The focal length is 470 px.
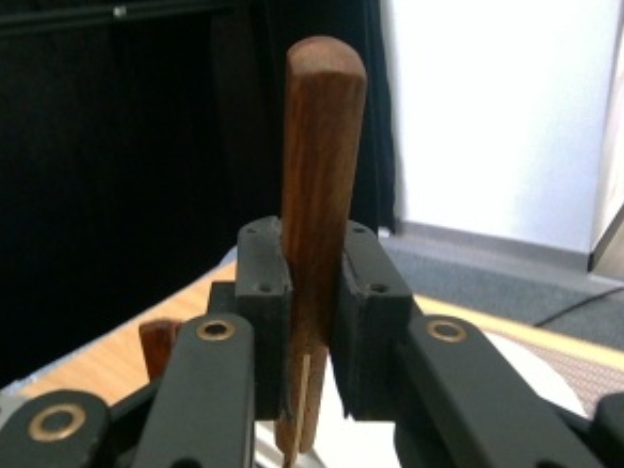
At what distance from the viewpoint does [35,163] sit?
1125 millimetres

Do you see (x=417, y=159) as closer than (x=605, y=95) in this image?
No

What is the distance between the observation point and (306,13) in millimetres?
1534

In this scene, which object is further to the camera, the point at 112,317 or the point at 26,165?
the point at 112,317

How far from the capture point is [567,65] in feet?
5.01

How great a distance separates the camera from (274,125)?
66.27 inches

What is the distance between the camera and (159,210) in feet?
4.74

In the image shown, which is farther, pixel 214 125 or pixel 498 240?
pixel 498 240

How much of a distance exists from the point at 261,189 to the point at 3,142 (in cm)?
91.6

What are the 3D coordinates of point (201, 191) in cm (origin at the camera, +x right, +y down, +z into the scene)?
(-38.1, -14.7, 156.9)

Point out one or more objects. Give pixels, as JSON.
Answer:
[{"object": "brown handle", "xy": [323, 167]}]

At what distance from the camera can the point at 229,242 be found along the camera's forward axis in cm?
171.1

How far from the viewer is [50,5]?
3.571 feet

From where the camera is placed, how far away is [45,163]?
114.4 cm

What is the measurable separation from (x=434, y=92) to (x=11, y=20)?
56.47 inches

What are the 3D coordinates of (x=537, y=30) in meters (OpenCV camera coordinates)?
(0.706, -0.642, 1.538)

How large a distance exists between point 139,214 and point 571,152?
142.1 centimetres

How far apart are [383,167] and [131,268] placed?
1.16m
